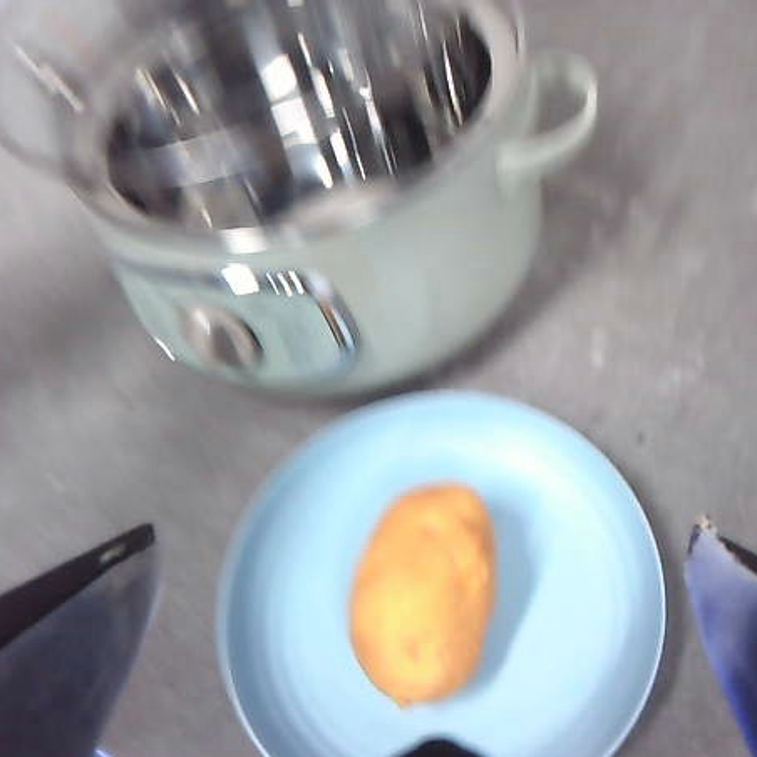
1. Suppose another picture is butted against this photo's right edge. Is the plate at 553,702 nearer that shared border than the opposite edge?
yes
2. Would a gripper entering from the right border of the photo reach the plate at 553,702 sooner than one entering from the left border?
yes
